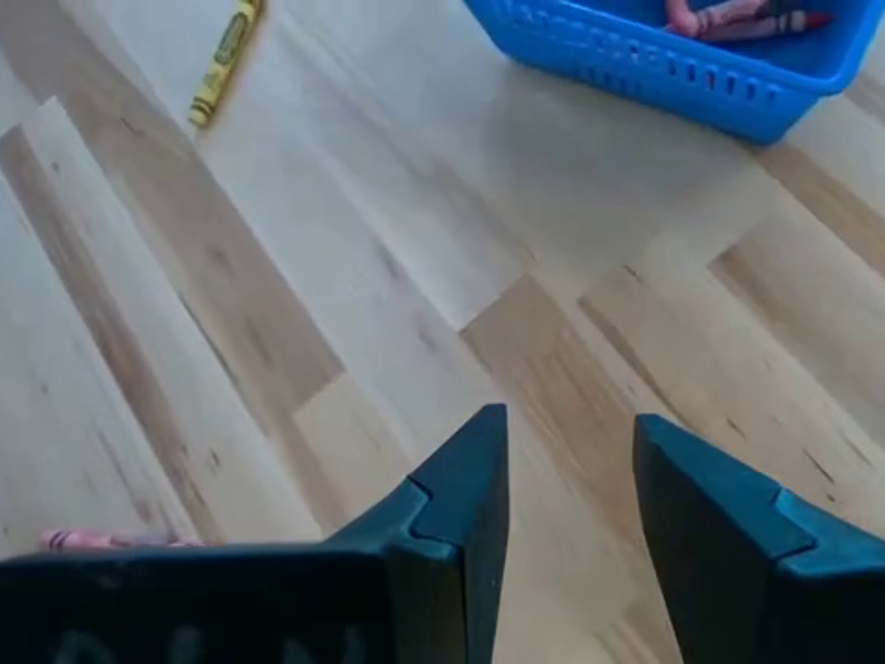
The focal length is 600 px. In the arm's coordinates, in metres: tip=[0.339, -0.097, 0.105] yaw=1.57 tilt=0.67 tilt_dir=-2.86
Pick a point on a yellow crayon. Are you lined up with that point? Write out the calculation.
Yellow crayon: at (220, 61)
Where the gripper would land if lowered vertically: (625, 468)
Gap right in the picture ≈ -0.190 m
Gap up in the picture ≈ 0.198 m
Picture right, in the arm's axes = (cos(yaw), sin(yaw)) = (cos(1.57), sin(1.57)) = (0.001, 1.000)
Picture up, in the arm's axes = (-sin(yaw), cos(yaw)) = (-1.000, 0.001)
Move = gap right × picture right + gap up × picture up = -0.190 × (0.001, 1.000) + 0.198 × (-1.000, 0.001) = (-0.198, -0.190) m
Goal = tip + move = (0.339, -0.097) + (-0.198, -0.190) = (0.141, -0.287) m
Length of the move = √((-0.198)² + (-0.190)²) = 0.274 m
Lined up (within 0.02 m)? 0.274 ≥ 0.02, so no
